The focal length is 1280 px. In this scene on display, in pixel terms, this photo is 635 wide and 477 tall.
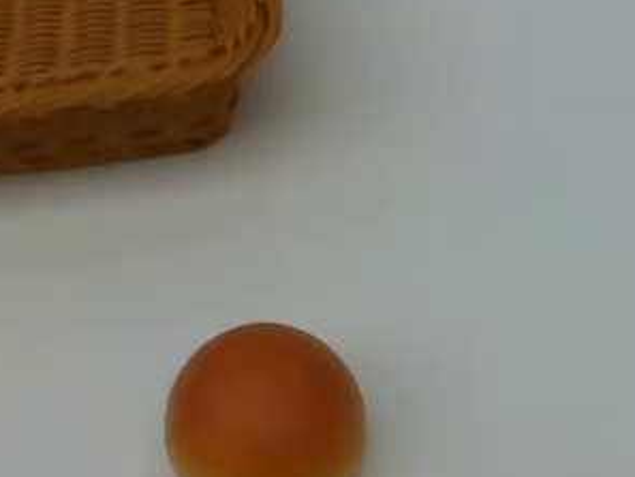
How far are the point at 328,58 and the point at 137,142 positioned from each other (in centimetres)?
10.4

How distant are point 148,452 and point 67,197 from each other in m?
0.137

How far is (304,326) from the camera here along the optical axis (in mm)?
487

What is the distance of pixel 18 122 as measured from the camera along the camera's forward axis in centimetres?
51.3

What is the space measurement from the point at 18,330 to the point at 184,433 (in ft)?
0.374

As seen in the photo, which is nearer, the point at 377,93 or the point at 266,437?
the point at 266,437

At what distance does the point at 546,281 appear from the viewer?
49.1cm

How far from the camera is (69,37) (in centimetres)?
60.4

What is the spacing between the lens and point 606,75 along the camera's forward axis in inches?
22.30

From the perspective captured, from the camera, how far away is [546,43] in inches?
22.99

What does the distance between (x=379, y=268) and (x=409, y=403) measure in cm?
6.5

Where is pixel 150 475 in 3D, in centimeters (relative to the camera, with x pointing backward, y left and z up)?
(-44.8, 5.8, -8.2)

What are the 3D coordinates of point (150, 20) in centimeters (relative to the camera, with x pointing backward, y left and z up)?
(-60.5, 7.9, 10.3)

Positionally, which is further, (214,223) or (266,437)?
(214,223)

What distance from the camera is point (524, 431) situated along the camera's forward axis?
1.469 ft

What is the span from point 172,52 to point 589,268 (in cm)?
21.4

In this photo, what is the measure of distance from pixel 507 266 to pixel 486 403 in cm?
6.5

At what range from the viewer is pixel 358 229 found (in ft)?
1.699

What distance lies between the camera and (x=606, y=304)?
18.96 inches

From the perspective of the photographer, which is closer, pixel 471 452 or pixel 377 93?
pixel 471 452

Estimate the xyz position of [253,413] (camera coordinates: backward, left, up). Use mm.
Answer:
(-405, 20, -55)
